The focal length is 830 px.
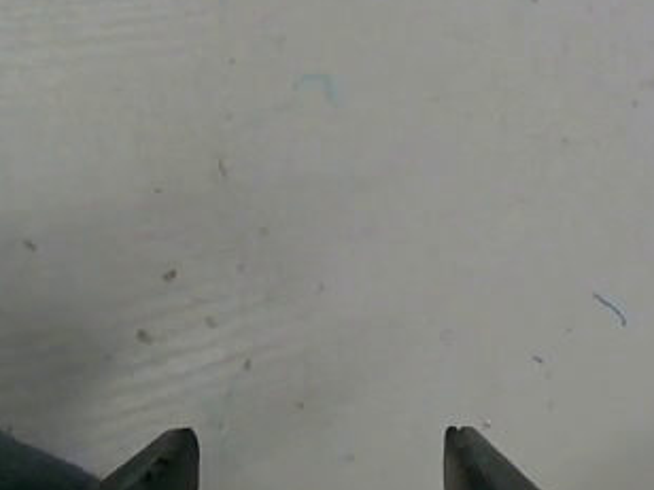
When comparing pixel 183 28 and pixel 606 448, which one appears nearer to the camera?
pixel 183 28

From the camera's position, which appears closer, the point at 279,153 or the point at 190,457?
the point at 190,457

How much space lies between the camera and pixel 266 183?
21.5cm

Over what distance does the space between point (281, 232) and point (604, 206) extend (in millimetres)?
142

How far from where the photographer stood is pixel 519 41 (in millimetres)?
272

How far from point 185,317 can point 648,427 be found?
212 millimetres

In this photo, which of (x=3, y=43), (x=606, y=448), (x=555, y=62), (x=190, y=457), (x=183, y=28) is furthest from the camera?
(x=606, y=448)

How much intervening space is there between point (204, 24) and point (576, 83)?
145 mm

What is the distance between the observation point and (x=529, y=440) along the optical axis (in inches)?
10.97

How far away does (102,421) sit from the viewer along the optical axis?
189mm

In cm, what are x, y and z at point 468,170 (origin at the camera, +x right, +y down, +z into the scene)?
(4.4, -2.3, 25.9)

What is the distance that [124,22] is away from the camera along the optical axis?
192 millimetres

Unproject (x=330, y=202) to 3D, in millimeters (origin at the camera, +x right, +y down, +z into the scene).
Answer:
(1, -11, 227)

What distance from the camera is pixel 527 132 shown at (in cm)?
27.5

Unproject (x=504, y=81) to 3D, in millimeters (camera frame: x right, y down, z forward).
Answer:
(57, -52, 268)

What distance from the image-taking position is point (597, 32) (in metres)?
0.297

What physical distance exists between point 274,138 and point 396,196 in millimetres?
44

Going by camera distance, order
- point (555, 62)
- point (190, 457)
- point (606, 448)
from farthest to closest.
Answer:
point (606, 448) → point (555, 62) → point (190, 457)

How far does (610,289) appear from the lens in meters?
0.305

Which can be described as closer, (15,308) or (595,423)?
(15,308)

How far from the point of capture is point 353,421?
233 mm

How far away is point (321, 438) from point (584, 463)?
0.406 feet

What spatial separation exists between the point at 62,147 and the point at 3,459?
6.9 centimetres
